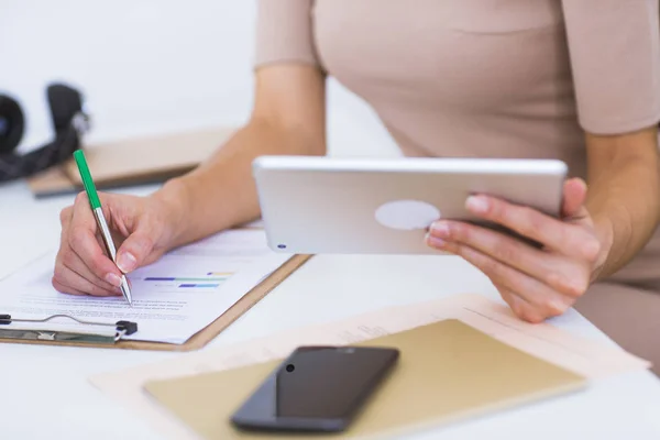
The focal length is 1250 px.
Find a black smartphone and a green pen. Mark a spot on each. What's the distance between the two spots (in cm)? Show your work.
Black smartphone: pixel (317, 388), depth ~ 71.3 cm
Green pen: pixel (100, 217), depth ~ 89.1 cm
Difference across the image ~ 18.5 cm
Depth difference = 89.1 - 71.3 = 17.8 cm
Distance = sqrt(difference across the image**2 + depth difference**2) = sqrt(18.5**2 + 17.8**2) = 25.7 cm
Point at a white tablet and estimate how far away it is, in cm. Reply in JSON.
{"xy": [387, 198], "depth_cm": 78.5}
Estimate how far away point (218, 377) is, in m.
0.755
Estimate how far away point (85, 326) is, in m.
0.848
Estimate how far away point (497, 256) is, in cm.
79.5
